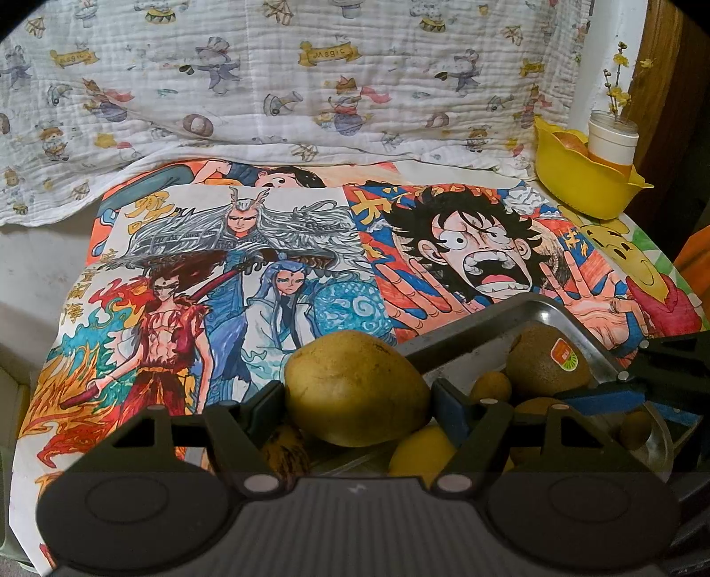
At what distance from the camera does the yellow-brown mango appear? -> Approx. 130 mm.
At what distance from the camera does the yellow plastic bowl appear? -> Approx. 380 mm.
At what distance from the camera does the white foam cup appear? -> Approx. 311 mm.
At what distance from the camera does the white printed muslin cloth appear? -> Approx. 306 mm.
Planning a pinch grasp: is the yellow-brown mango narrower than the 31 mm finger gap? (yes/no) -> No.
